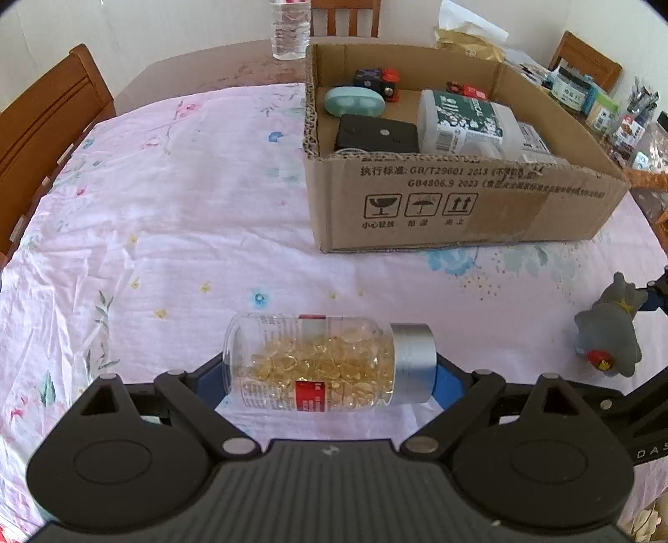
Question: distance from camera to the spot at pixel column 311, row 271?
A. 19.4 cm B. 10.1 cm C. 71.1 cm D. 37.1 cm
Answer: A.

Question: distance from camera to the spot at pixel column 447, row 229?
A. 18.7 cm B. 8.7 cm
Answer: A.

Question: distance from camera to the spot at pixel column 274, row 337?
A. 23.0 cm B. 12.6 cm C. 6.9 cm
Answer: B.

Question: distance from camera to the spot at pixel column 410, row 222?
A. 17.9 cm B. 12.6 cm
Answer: A.

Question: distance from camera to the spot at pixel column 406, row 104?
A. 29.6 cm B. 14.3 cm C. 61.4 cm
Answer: A.

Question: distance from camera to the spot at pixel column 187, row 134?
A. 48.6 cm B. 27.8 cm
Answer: B.

